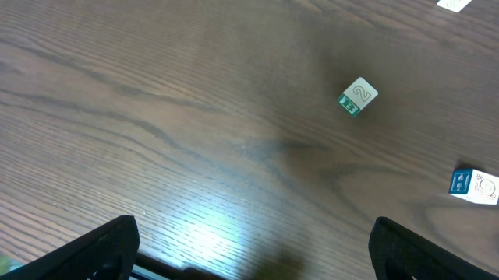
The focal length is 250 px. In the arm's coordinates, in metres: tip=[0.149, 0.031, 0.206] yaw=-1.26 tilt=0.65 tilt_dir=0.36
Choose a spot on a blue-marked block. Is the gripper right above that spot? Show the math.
Blue-marked block: pixel (473, 185)
Going straight down, the gripper lands at: (257, 202)
Error right in the image ≈ 0.233 m
Error up in the image ≈ 0.021 m
Image right, in the arm's axes = (cos(yaw), sin(yaw)) = (cos(-1.26), sin(-1.26)) = (0.306, -0.952)
Image up, in the arm's axes = (-sin(yaw), cos(yaw)) = (0.952, 0.306)
Move = error right · image right + error up · image up = 0.233 · (0.306, -0.952) + 0.021 · (0.952, 0.306) = (0.091, -0.215) m
New position = tip + move = (0.149, 0.031) + (0.091, -0.215) = (0.240, -0.184) m
Length of the move = √(0.091² + (-0.215)²) = 0.233 m
Lined up (within 0.02 m)? 0.233 ≥ 0.02, so no
